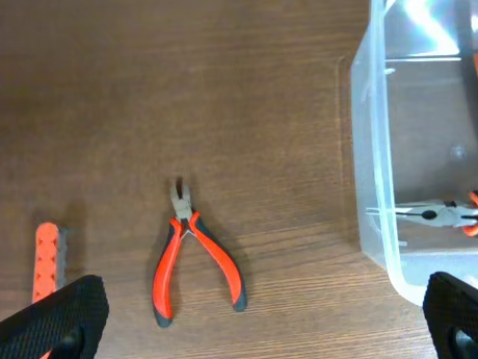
> How should I move, left or right, to get my gripper in line with the container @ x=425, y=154? Reply in plain English.
Pretty sure it's right.
> Report the distance the container lies ahead of the fingertips along the gripper's heading. In m, please. Reply in plain English.
Close to 0.186 m.
